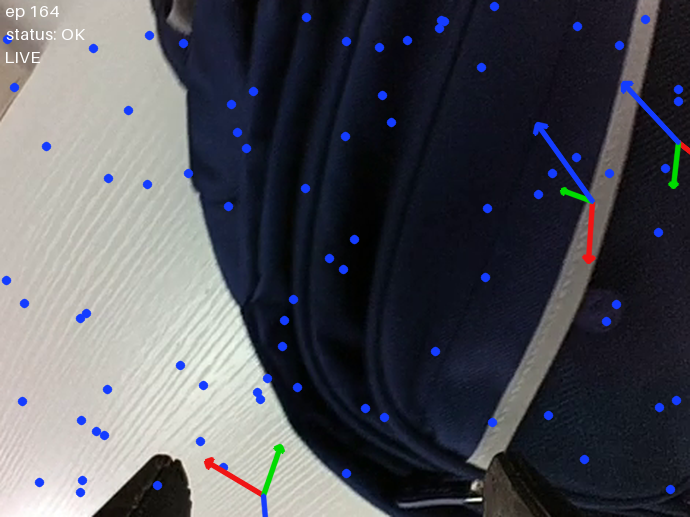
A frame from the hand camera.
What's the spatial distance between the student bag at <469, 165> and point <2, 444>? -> 28.9 cm
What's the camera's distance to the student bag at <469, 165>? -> 13.3 cm
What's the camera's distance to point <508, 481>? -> 8.8 cm
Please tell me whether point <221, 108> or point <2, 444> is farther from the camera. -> point <2, 444>
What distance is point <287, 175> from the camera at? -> 14.6 cm
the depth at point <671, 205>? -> 13.0 cm
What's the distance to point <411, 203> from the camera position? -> 13.7 cm
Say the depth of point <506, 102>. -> 12.9 cm
